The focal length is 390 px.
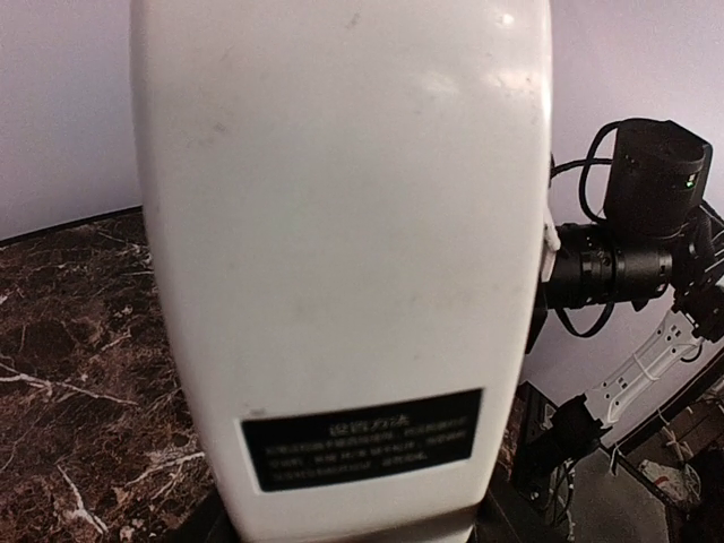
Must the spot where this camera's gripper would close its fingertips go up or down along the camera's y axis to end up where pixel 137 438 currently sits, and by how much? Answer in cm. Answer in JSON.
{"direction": "down", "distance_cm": 10.1}

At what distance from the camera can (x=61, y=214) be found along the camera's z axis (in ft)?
1.471

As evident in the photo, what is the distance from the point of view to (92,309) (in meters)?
0.378

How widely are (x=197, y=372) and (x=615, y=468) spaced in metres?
0.945

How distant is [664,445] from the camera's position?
8.685 feet

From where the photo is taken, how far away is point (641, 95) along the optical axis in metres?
0.509

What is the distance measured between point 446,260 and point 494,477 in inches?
2.29

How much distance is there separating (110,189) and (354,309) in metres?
0.603

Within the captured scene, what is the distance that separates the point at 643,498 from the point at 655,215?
2.790 ft

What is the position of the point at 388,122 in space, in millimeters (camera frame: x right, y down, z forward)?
(4, -17, 41)

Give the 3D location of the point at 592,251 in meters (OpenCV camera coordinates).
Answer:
(0.153, -0.014, 0.215)

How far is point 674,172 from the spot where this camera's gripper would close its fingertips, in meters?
0.215

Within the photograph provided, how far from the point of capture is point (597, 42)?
509 millimetres

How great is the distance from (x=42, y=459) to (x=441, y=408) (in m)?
0.362

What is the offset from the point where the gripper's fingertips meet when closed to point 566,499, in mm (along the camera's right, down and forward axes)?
(349, 318, 405)

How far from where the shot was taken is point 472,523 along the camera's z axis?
0.230ft

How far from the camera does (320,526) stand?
60mm

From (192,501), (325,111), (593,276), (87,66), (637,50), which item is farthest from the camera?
(637,50)

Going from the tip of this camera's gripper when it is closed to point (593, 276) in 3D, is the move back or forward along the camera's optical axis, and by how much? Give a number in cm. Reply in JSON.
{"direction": "forward", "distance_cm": 12.3}

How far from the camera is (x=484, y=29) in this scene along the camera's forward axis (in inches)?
1.52

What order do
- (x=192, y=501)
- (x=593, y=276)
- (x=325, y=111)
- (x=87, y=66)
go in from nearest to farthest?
(x=325, y=111) → (x=192, y=501) → (x=593, y=276) → (x=87, y=66)

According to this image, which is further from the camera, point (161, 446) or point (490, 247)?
point (161, 446)

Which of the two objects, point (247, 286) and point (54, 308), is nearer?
point (247, 286)

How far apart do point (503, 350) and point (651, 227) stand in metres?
0.208

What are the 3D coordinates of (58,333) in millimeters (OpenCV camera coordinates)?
(-316, 65, 331)

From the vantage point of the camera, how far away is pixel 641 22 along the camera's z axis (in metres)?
0.458

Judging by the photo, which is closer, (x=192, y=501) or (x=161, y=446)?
(x=192, y=501)
